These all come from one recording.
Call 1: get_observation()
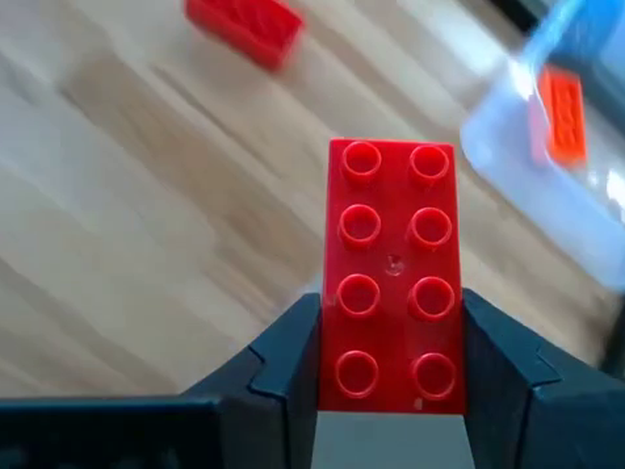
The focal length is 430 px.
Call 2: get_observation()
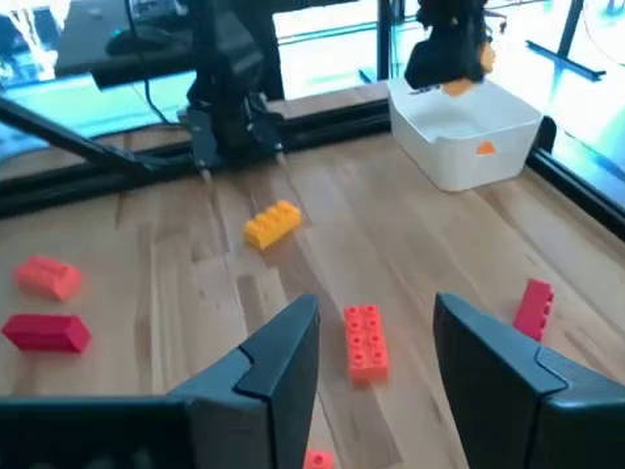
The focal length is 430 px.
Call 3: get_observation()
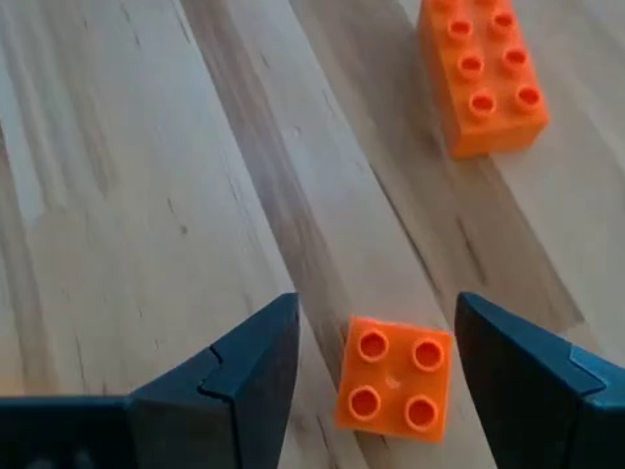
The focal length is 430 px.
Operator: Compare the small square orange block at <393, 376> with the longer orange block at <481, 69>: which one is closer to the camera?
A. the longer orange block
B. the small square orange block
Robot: B
